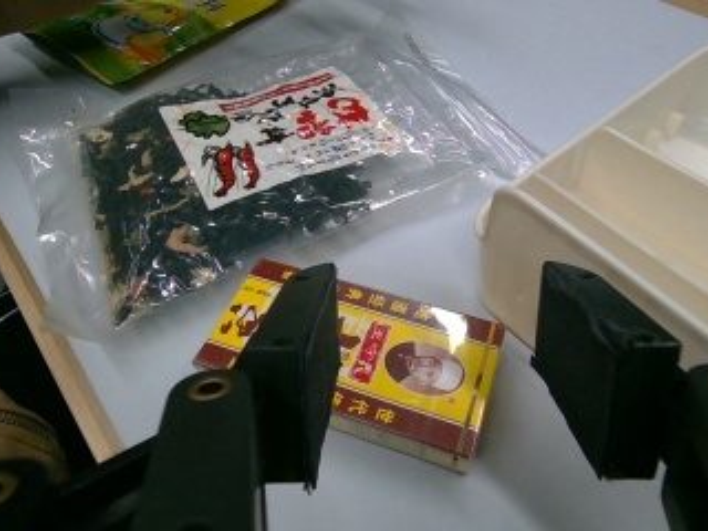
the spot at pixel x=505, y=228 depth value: 17.0 cm
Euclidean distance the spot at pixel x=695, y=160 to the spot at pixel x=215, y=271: 28.8 cm
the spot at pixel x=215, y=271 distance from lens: 24.6 cm
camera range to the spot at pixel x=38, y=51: 41.6 cm
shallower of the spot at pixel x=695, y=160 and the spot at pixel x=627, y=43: the spot at pixel x=695, y=160
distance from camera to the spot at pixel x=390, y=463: 19.7 cm
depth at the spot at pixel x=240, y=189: 26.6 cm
